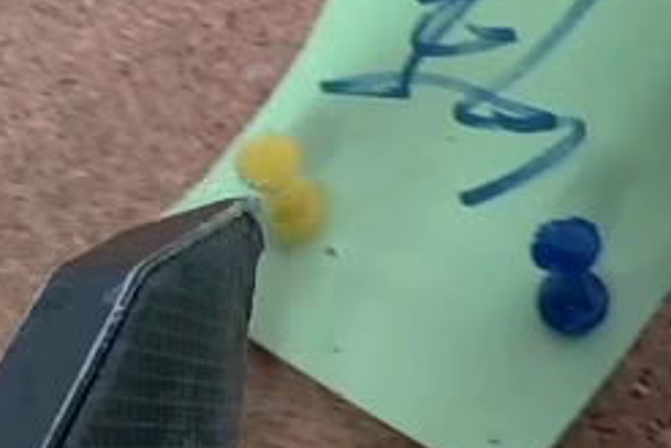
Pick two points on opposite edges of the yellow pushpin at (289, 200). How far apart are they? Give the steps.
True size ≈ 1.2 cm
Edges: (257, 139), (310, 240)
Size in the image = sqrt((310 - 257)^2 + (240 - 139)^2) = 114 px
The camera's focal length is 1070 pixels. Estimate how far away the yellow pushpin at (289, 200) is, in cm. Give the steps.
Distance = focal length * true size / size in the image = 1070 * 1.2 / 114 = 11.3 cm
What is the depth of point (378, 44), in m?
0.127
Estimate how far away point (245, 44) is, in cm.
13.0
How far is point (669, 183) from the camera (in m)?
0.116
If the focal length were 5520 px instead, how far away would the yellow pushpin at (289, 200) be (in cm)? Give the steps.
Distance = focal length * true size / size in the image = 5520 * 1.2 / 114 = 58.1 cm
